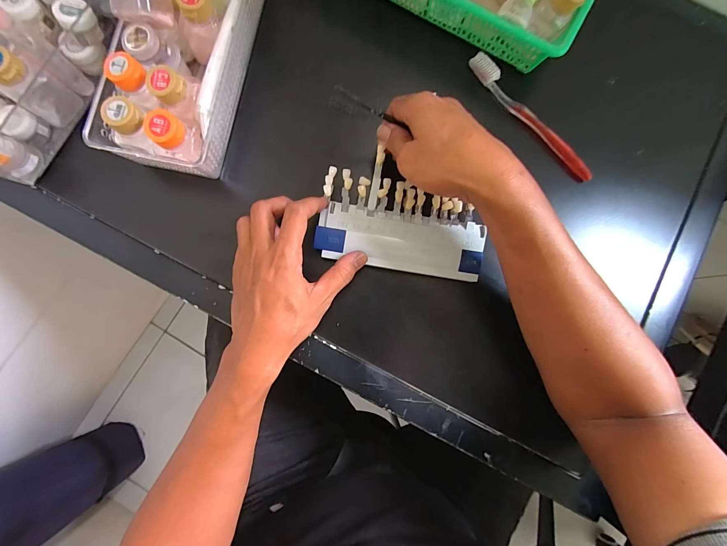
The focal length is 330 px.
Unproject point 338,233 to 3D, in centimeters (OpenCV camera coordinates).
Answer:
(-2.6, -4.1, 34.2)

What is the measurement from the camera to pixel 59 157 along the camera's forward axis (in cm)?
36.5

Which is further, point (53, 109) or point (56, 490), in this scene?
point (56, 490)

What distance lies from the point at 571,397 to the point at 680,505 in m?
0.09

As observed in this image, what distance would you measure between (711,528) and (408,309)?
24.5 centimetres

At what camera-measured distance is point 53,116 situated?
1.149 ft

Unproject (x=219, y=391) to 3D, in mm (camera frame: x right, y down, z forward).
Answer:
(-130, 107, 297)

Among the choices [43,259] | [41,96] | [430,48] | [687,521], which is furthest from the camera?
[43,259]

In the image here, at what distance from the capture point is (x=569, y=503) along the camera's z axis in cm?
33.2

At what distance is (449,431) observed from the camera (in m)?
0.34

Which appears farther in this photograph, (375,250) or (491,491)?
(491,491)

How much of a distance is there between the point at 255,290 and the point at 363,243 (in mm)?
118

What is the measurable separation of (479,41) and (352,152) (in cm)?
20.0

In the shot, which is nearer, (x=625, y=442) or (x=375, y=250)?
(x=625, y=442)

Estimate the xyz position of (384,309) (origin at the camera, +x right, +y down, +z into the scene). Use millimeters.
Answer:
(23, 39, 349)

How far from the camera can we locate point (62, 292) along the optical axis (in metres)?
0.67

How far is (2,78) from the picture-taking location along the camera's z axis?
0.961ft

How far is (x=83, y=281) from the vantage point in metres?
0.70

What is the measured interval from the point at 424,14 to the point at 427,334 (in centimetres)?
36.5

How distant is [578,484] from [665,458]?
145 mm

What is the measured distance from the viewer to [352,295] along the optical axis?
0.35 m

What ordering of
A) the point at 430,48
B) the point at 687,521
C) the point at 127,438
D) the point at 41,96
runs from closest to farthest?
the point at 687,521 < the point at 41,96 < the point at 430,48 < the point at 127,438

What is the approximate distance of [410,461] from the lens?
0.44 m
